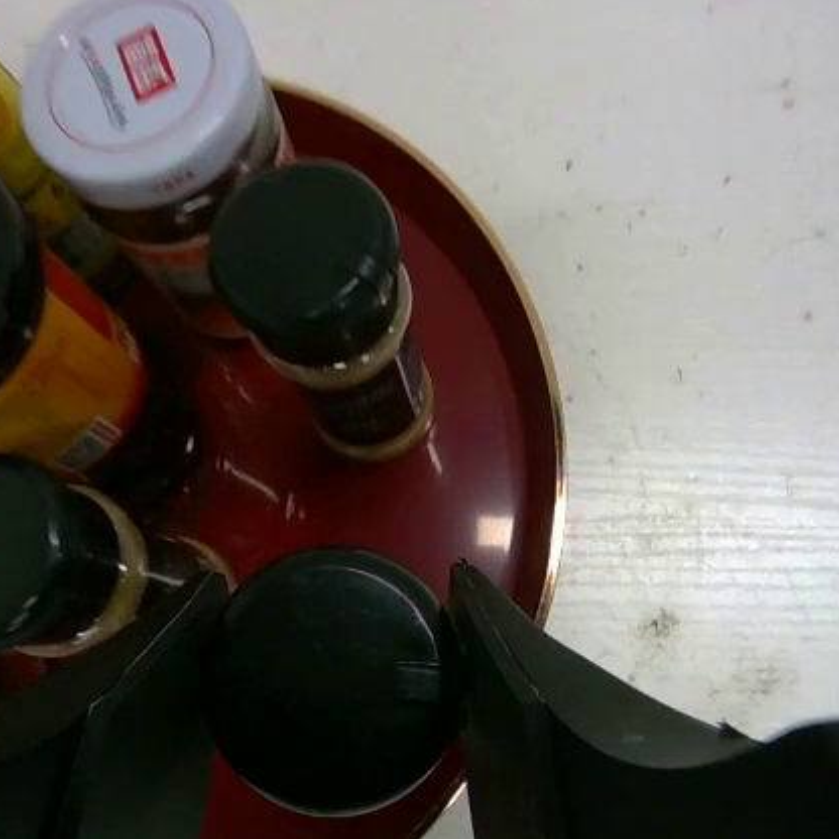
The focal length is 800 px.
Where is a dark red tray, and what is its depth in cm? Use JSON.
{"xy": [474, 497], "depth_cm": 25.2}
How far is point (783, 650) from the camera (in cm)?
22.9
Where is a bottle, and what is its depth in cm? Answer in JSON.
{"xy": [19, 559], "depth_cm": 15.1}
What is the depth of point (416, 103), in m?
0.295
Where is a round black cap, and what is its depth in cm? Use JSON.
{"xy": [335, 668], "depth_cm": 11.2}
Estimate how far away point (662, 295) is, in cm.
26.1
